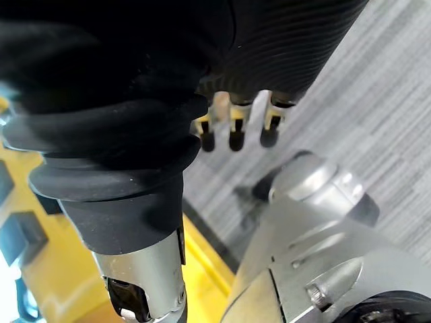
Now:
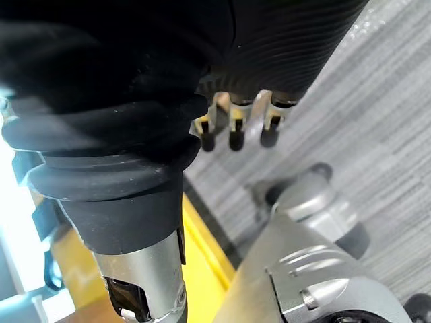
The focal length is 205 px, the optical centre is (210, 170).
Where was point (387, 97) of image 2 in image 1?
[358, 81]
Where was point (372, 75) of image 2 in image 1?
[342, 61]
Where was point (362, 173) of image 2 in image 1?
[344, 157]
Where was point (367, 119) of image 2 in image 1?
[342, 103]
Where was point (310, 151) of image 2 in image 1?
[292, 139]
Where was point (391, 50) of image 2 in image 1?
[357, 36]
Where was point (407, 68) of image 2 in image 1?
[373, 52]
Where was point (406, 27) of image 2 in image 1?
[368, 14]
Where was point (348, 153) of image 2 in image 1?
[328, 138]
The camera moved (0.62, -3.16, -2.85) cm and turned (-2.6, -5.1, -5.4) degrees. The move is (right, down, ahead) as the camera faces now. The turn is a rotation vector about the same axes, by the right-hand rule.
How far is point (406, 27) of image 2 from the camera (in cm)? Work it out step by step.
Match in image 1: (368, 14)
Lens distortion: too large to triangulate
Depth ≈ 50.8 cm
